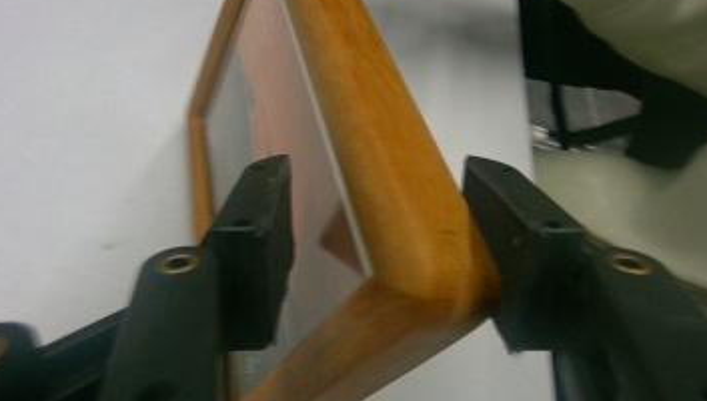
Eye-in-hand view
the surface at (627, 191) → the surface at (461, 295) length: 0.322 m
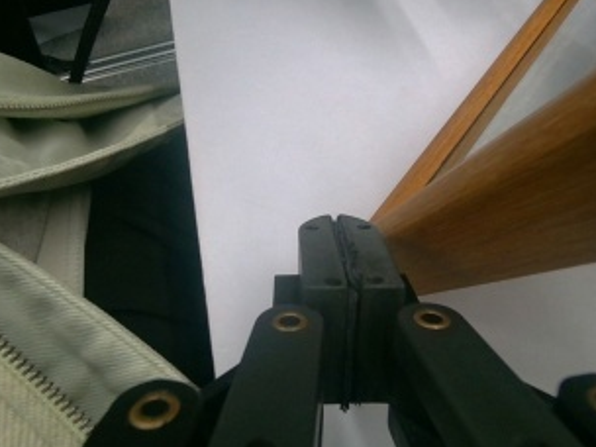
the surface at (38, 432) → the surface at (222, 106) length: 0.123 m
